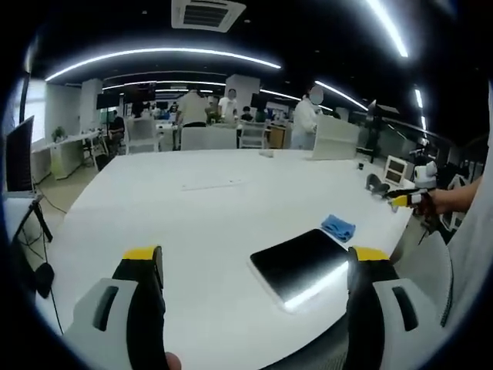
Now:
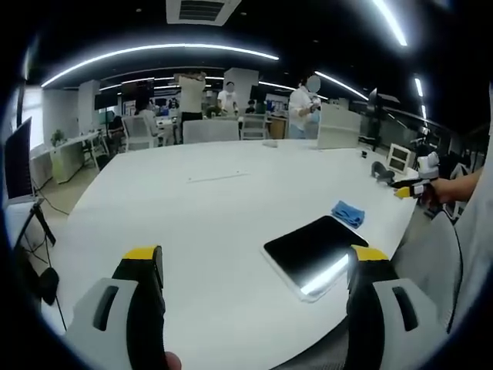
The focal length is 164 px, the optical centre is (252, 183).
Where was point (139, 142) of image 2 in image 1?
[140, 145]
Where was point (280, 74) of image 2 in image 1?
[281, 82]
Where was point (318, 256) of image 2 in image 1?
[304, 269]
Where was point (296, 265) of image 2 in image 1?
[281, 278]
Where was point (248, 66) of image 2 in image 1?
[250, 74]
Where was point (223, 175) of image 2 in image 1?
[217, 184]
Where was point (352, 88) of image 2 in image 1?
[352, 98]
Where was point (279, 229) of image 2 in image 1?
[267, 241]
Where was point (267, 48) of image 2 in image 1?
[270, 56]
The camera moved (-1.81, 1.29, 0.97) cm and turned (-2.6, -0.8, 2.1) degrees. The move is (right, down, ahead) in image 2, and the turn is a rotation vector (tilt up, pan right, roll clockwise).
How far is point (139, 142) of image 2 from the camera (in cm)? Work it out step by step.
In image 1: (140, 145)
Lens distortion: too large to triangulate
Depth: about 164.1 cm
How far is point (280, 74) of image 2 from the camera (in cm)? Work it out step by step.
In image 1: (281, 82)
Lens distortion: too large to triangulate
Depth: about 479.7 cm
